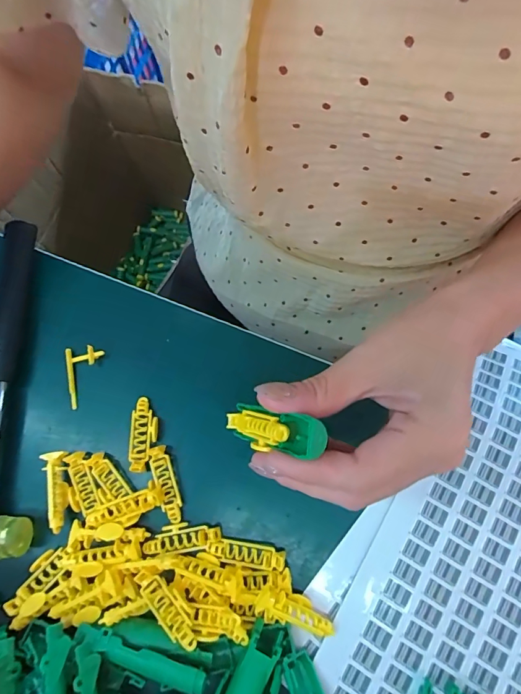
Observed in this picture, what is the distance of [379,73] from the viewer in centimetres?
14.9

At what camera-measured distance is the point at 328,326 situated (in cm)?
36.3

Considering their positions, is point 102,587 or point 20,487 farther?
point 20,487

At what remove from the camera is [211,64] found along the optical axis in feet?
0.50

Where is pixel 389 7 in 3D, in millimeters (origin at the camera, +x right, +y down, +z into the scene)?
(42, -111, 132)

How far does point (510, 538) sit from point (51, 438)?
305 millimetres

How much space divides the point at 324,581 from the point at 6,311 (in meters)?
0.29

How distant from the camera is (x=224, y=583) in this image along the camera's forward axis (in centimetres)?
23.1

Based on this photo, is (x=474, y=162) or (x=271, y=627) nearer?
(x=474, y=162)

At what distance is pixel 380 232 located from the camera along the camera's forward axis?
9.95 inches

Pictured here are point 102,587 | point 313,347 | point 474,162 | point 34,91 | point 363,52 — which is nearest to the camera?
point 363,52

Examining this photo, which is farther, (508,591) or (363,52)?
(508,591)

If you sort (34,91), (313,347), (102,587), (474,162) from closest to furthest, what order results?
(474,162) < (102,587) < (34,91) < (313,347)

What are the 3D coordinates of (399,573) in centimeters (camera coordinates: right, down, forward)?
(8.4, 13.8, 24.5)

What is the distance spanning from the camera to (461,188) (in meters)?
0.20

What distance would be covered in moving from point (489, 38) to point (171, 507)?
276 millimetres

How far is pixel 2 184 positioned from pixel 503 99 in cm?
29.8

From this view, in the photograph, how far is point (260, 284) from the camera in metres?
0.36

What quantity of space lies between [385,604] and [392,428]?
14.1cm

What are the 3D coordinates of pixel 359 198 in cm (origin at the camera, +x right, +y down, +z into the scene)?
(5.7, -8.5, 23.2)

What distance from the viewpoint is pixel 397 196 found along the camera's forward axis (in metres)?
0.23

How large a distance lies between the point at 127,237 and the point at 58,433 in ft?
2.86

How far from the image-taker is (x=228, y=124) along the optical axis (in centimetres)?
16.8
